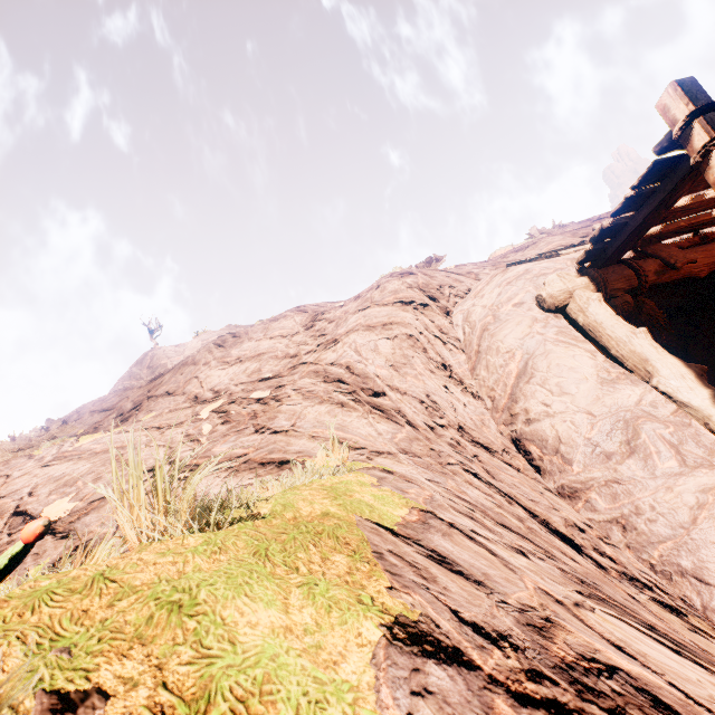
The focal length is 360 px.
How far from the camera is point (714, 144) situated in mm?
2785

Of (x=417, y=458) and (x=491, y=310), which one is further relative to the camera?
(x=491, y=310)

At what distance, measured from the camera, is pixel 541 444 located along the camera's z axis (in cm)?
392

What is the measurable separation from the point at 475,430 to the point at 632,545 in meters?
1.74

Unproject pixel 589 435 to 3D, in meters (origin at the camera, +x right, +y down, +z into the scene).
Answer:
(2.28, 0.76, 3.51)

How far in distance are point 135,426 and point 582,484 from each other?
20.3ft

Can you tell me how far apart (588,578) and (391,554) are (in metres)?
1.43

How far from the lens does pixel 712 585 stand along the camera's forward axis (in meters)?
2.58

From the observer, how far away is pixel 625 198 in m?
3.88

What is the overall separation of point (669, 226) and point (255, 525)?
612 cm

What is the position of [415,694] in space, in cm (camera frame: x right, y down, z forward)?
(11, 63, 67)

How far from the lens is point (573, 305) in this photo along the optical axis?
4.75m

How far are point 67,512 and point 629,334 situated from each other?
19.8ft

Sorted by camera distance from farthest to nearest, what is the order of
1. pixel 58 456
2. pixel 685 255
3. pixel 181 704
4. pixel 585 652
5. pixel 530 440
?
1. pixel 58 456
2. pixel 685 255
3. pixel 530 440
4. pixel 585 652
5. pixel 181 704

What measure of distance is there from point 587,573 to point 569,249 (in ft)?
16.5

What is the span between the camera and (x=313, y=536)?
3.68 ft

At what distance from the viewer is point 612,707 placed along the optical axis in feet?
2.58

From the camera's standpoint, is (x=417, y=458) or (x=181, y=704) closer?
(x=181, y=704)

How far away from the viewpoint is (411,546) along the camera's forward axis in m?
1.24

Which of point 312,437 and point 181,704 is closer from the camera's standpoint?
point 181,704

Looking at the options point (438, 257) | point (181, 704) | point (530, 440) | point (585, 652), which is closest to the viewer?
point (181, 704)

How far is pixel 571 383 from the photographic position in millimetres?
3908

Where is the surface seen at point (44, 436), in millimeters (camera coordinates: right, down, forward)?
(-5211, 1310, 5945)
